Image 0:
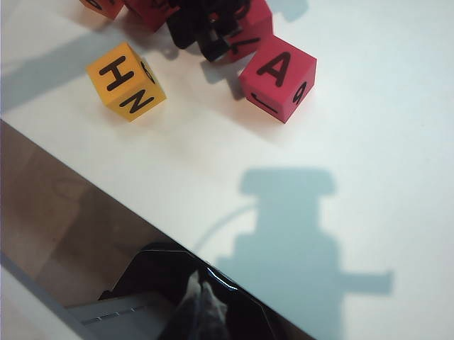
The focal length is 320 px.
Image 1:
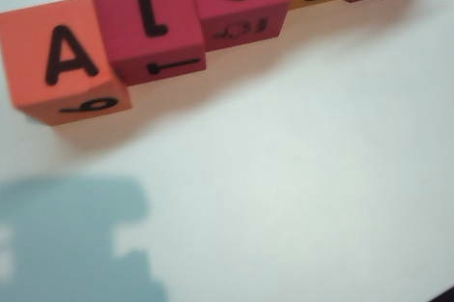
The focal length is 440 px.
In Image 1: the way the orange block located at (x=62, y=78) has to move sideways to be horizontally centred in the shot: right.
